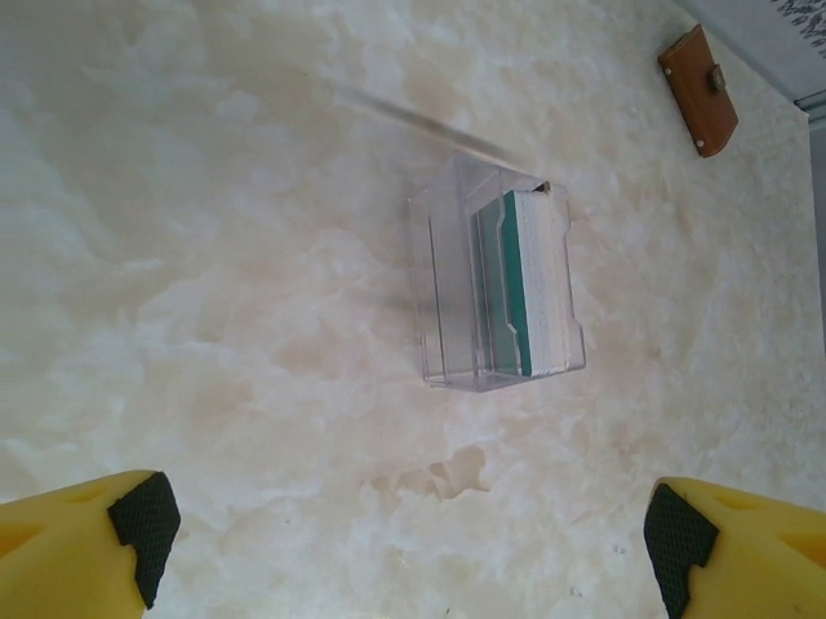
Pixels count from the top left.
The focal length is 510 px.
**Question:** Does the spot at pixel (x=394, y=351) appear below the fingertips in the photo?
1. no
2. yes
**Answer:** 1

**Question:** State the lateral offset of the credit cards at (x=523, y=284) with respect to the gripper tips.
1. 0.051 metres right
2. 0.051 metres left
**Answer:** 1

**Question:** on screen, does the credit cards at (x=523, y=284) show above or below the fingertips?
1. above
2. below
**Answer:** 1

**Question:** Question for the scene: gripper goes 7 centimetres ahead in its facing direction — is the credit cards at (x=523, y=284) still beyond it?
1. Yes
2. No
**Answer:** 1

